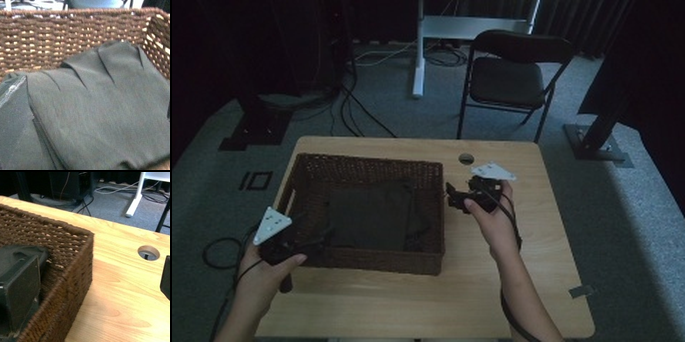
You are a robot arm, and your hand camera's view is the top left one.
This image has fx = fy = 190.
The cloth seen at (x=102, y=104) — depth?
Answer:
262 millimetres
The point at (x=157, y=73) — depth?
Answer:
287 millimetres
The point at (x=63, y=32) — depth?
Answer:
322 millimetres
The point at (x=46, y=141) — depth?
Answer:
203 millimetres
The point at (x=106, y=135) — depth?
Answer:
228 millimetres
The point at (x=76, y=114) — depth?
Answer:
233 millimetres
